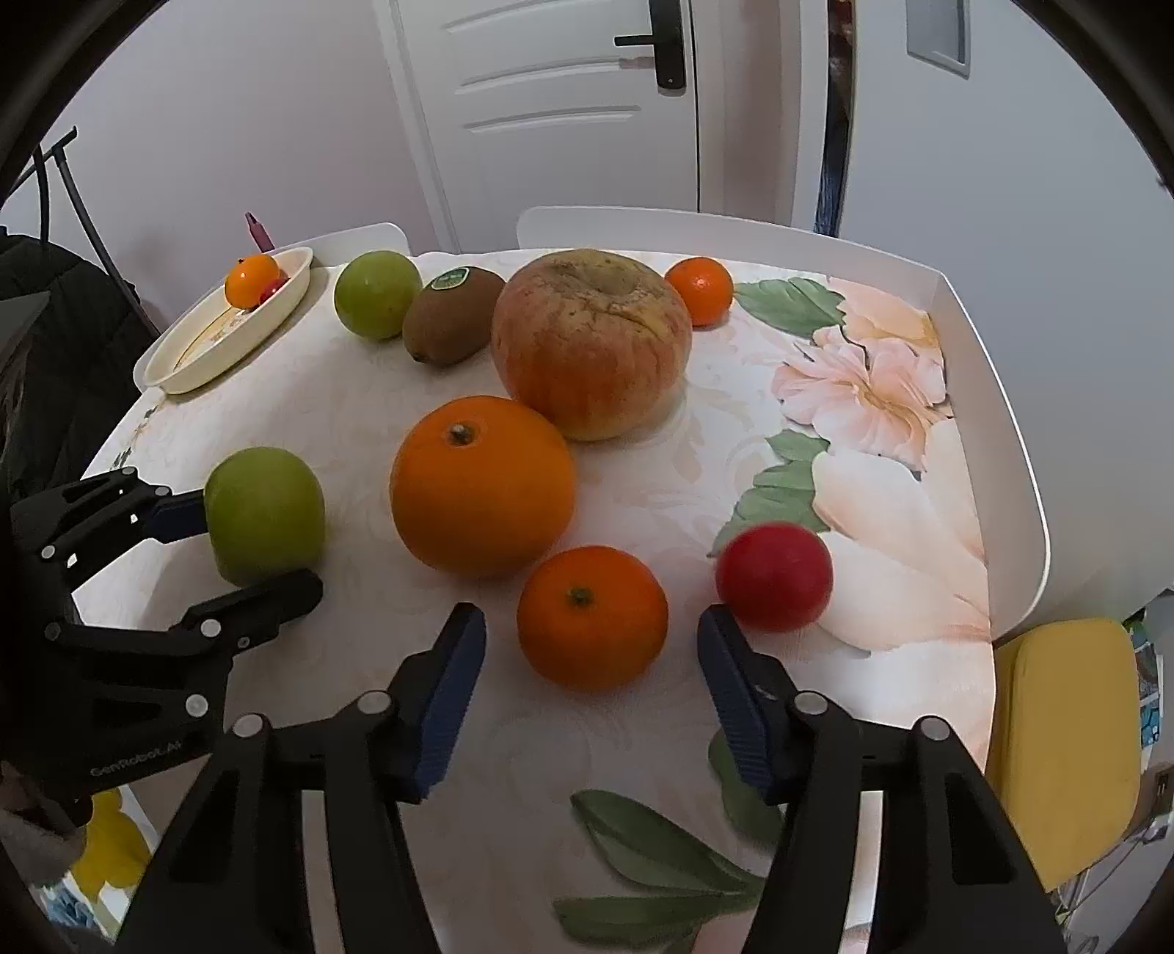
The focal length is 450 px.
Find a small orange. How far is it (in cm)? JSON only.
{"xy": [593, 610], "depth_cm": 10.1}
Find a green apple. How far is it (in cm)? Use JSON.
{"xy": [263, 498], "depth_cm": 11.7}
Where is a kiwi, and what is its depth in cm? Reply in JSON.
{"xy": [450, 316], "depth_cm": 18.8}
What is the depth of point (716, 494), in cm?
14.9
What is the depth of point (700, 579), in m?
0.13
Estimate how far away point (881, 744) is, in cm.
6.2
